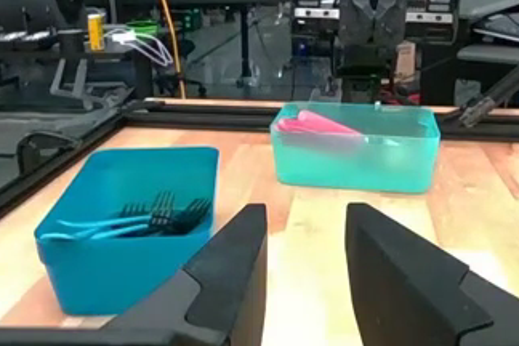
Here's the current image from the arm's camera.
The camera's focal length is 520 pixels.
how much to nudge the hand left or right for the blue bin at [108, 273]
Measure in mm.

left 115

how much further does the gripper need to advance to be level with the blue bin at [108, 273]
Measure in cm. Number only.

21.2

